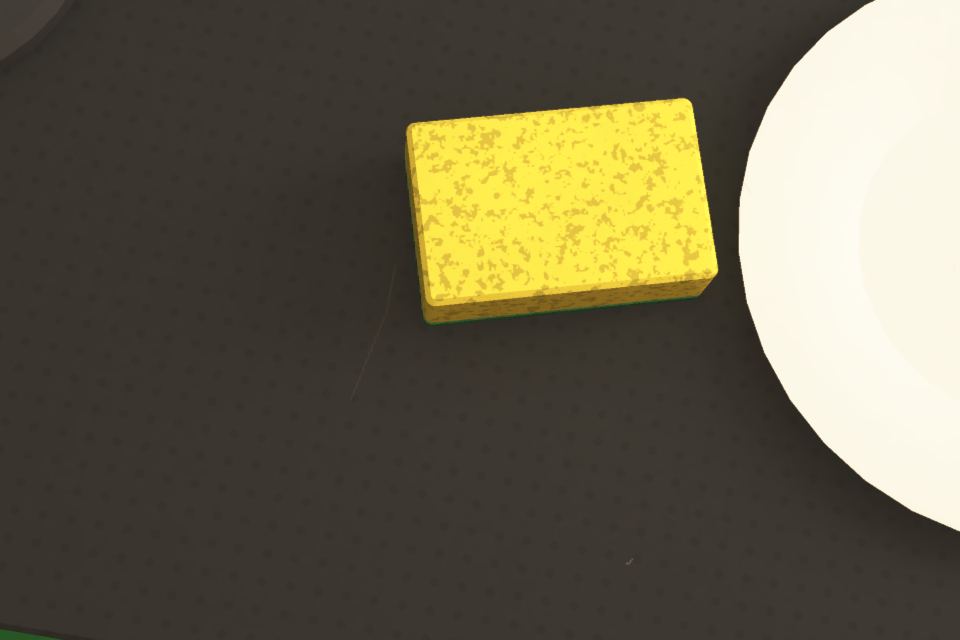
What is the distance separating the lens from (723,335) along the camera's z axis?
0.649 m

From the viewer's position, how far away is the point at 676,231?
61.9cm

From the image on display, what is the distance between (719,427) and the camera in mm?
640

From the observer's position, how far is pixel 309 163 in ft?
2.146

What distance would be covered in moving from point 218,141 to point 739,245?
21.0 centimetres

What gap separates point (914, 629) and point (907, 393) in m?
0.090

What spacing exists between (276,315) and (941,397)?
0.262 meters

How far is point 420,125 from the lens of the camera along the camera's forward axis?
0.622 metres

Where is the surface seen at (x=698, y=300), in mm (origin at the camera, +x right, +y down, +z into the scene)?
(87, -8, 652)

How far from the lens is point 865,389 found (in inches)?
25.07

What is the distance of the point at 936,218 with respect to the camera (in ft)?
2.172

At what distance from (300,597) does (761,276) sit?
216 millimetres

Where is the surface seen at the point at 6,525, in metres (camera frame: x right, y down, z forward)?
(-0.177, 0.077, 0.614)

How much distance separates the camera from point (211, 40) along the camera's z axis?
0.663 metres
